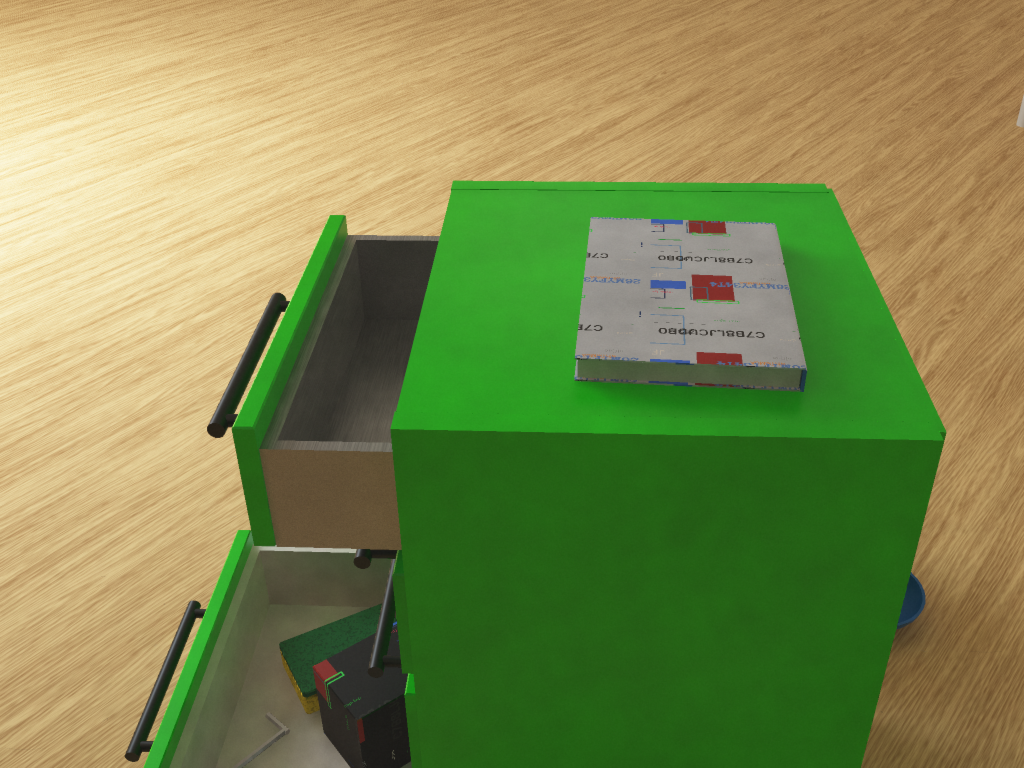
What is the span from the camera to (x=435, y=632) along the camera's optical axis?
610mm

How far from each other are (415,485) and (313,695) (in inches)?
15.73

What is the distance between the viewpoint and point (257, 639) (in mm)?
954

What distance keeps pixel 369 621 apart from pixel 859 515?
51.0 centimetres

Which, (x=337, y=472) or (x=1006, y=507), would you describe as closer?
(x=337, y=472)

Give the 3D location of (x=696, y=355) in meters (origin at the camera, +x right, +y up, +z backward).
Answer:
(0.095, 0.015, -0.559)

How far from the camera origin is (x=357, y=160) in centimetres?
219.4

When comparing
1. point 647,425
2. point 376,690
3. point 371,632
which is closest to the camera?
point 647,425

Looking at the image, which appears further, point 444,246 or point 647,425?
point 444,246

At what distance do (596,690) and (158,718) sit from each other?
0.577 meters

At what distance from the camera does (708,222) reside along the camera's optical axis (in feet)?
2.268

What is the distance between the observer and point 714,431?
1.729 feet

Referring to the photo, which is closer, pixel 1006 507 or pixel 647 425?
pixel 647 425

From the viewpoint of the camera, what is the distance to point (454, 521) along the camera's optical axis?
22.18 inches

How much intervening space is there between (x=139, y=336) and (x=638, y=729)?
1201 mm

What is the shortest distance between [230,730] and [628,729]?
1.254ft

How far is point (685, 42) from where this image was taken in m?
2.838

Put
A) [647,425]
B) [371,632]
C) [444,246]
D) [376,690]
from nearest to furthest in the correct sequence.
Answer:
1. [647,425]
2. [444,246]
3. [376,690]
4. [371,632]

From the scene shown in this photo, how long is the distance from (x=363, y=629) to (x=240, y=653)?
0.103 metres

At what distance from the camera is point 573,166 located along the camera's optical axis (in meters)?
2.151

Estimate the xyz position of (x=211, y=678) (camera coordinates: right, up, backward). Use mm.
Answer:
(-231, -227, -836)

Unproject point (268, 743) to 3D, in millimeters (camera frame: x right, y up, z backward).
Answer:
(-193, -285, -859)

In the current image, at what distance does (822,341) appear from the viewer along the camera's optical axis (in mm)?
596
